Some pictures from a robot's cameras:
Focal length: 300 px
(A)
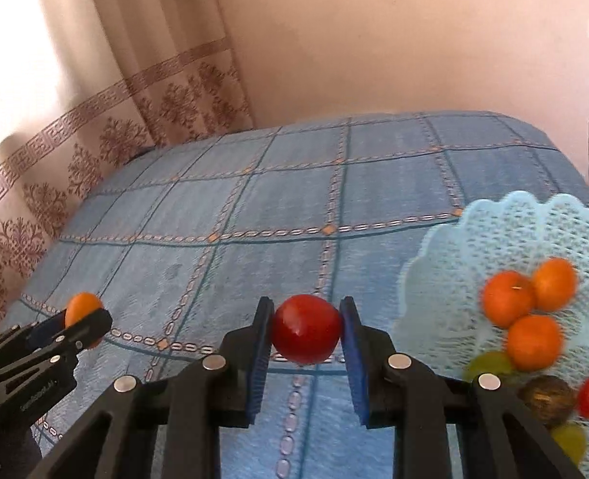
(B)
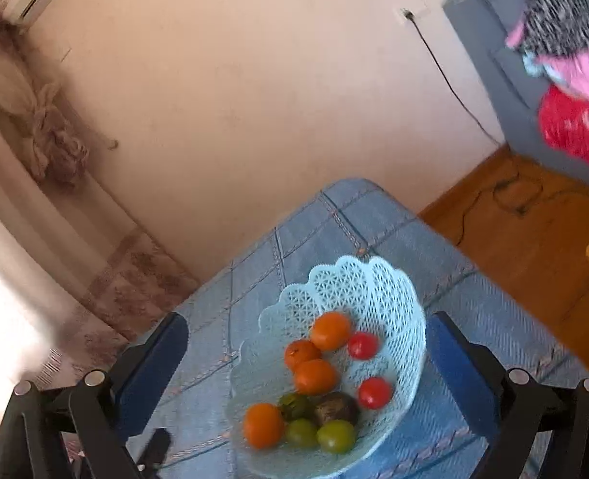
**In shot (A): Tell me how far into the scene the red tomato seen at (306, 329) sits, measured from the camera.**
About 10.7 centimeters

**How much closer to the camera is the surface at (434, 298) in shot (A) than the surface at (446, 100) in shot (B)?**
96.3 centimeters

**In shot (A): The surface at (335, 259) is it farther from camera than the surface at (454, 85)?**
No

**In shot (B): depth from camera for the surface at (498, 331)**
About 18.6 centimeters

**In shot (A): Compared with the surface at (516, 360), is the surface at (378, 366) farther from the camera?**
No

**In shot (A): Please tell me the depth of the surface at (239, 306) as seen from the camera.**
About 24.3 centimeters

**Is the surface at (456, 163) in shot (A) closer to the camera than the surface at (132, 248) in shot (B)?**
Yes

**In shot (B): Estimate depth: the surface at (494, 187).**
About 120.8 centimeters

